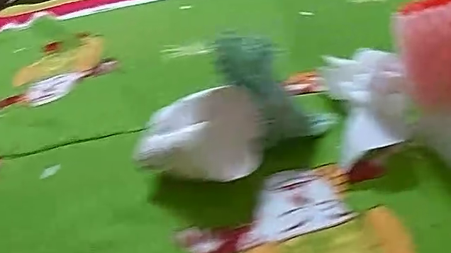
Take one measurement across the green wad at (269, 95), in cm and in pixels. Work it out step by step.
True size ≈ 8.1 cm
Endpoints: (219, 37), (304, 136)
Size in the image = √((304 - 219)² + (136 - 37)²) = 130 px
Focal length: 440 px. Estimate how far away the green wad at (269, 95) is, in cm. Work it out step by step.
Distance = focal length · true size / size in the image = 440 · 8.1 / 130 = 27.4 cm
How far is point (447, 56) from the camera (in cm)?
23.3
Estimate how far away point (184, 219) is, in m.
0.24
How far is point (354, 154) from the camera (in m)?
0.25
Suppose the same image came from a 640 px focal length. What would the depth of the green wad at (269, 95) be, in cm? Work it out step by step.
Distance = focal length · true size / size in the image = 640 · 8.1 / 130 = 39.9 cm
